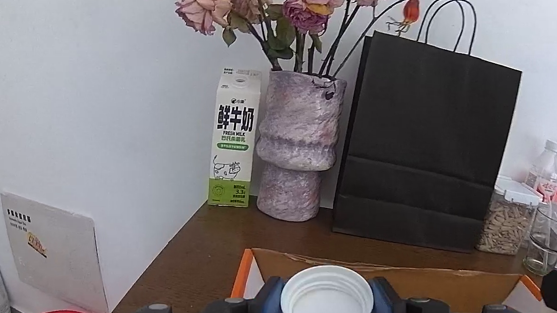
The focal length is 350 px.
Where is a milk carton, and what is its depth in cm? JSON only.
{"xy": [238, 92], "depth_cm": 53.5}
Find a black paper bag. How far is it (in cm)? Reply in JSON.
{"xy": [430, 117], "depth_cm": 52.6}
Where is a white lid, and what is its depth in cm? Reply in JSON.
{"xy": [514, 191], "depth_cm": 55.1}
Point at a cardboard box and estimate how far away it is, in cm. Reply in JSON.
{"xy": [467, 290], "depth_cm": 39.1}
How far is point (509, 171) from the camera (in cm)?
65.6
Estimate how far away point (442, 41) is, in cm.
56.6
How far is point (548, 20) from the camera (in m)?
0.54
